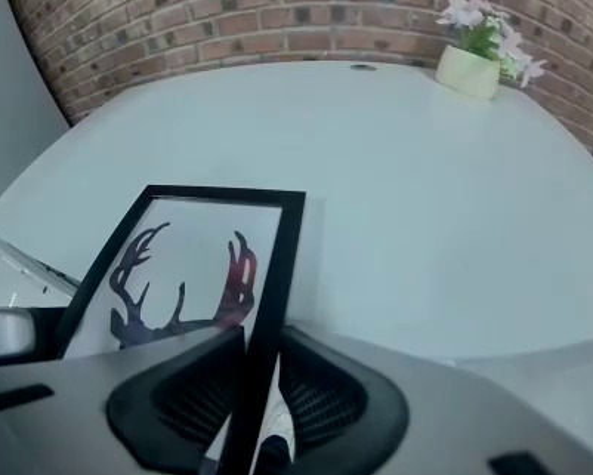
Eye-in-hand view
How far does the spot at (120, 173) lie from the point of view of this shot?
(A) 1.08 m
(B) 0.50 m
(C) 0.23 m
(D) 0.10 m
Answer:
(C)
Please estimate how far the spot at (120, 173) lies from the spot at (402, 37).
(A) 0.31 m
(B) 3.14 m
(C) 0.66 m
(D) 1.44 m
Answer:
(C)
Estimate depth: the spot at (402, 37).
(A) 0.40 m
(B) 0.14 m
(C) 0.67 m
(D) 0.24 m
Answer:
(A)
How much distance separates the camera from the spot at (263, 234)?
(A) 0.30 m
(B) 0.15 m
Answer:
(B)
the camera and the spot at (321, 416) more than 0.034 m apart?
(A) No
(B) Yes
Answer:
(B)
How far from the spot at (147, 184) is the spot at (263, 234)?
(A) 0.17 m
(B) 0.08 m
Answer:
(A)
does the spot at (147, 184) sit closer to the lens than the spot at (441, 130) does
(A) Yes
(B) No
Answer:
(A)
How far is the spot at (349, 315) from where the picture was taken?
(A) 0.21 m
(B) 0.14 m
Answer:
(B)
